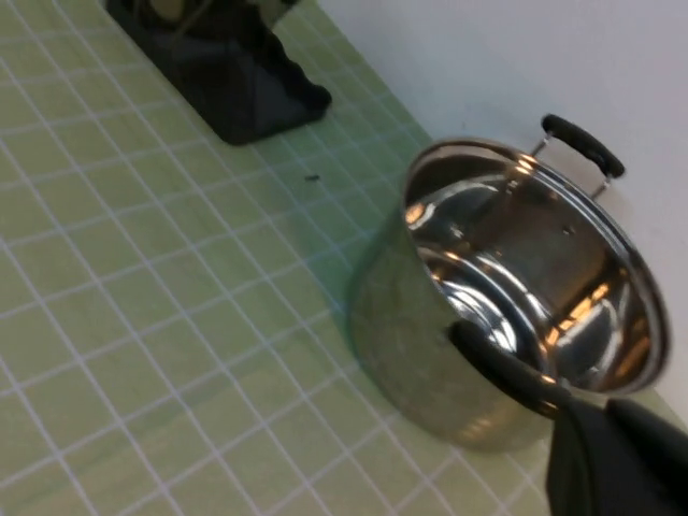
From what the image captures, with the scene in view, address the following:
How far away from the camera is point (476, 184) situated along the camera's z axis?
0.552 meters

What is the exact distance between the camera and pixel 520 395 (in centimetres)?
35.2

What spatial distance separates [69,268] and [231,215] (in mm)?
135

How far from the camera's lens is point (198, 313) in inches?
18.29

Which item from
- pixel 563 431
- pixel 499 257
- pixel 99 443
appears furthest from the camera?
pixel 499 257

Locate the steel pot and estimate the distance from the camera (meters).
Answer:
(516, 302), 0.587 meters

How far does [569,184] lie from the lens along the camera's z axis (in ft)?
1.801

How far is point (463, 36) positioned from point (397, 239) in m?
0.355

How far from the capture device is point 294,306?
0.504 meters

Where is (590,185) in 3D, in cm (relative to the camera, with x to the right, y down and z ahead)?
(24.6, -8.6, 64.9)

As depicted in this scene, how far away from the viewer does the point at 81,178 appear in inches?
19.07

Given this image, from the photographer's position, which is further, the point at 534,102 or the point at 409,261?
the point at 534,102

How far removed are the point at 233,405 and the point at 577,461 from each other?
358 millimetres

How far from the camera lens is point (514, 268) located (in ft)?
1.924

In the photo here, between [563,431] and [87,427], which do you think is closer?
[563,431]

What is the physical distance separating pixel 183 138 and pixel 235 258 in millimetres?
122

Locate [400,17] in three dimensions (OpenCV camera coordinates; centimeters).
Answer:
(6.6, -28.8, 74.4)

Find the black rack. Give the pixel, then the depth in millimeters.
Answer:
(231, 81), 610 millimeters

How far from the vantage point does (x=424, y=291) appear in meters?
0.419
